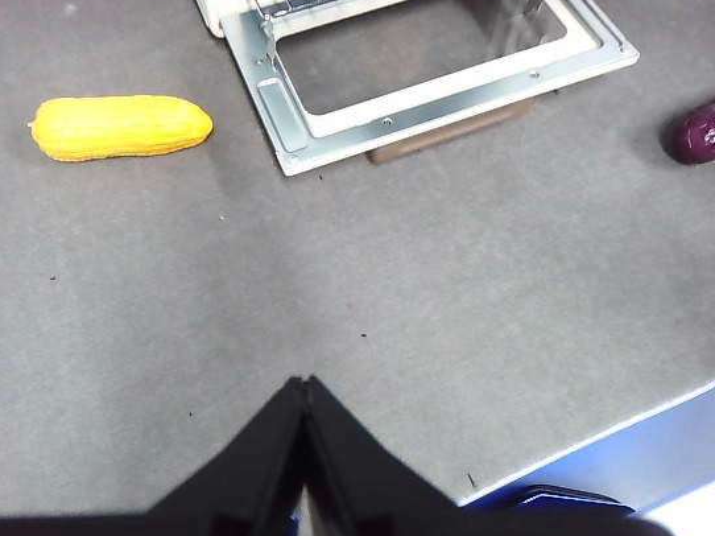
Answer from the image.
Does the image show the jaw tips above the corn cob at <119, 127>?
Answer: no
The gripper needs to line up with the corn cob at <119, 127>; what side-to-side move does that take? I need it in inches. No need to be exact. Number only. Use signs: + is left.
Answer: +6
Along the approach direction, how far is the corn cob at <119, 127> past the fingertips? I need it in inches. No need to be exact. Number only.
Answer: 14
